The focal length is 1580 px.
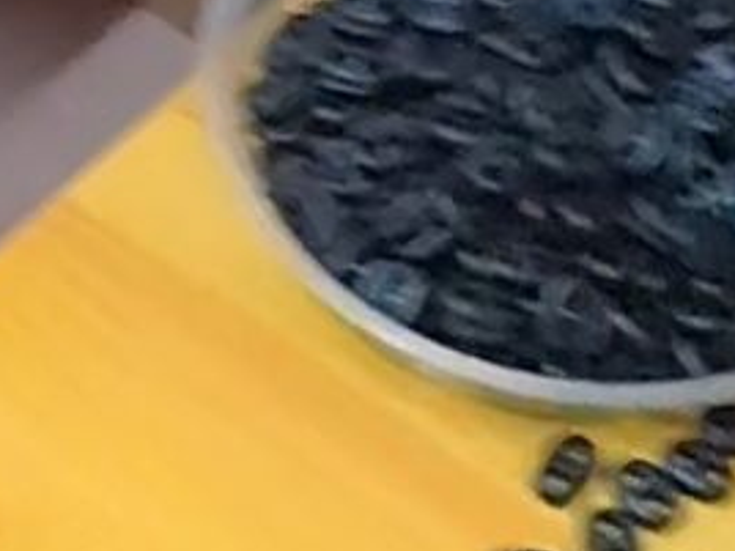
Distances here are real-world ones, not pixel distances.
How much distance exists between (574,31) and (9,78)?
0.90m

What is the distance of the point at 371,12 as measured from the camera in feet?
1.60

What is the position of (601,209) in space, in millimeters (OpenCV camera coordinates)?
(64, -18, 433)

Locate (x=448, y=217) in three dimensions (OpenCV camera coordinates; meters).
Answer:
(0.023, -0.016, 0.441)

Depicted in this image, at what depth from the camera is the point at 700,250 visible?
16.99 inches

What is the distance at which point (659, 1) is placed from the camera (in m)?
0.47

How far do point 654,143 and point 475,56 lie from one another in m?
0.06

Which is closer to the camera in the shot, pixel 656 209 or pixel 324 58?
pixel 656 209

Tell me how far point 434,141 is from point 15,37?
35.61 inches

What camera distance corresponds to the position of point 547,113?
17.63 inches

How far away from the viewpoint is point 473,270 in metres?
0.44

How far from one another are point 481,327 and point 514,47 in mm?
88

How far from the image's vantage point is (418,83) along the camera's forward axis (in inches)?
18.29

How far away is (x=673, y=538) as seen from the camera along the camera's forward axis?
423mm

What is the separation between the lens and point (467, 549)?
41.9cm

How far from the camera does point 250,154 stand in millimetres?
477

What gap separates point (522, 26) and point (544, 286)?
0.283 ft

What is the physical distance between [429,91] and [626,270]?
80 millimetres

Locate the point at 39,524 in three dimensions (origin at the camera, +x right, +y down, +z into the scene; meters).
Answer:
(-0.089, 0.067, 0.434)
